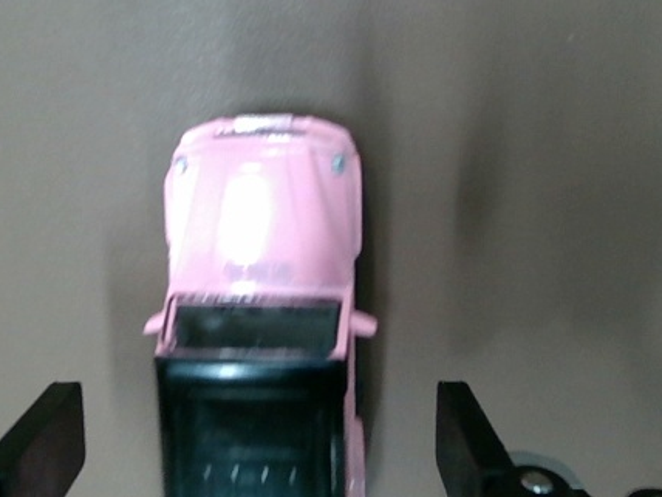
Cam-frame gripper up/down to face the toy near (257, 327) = up
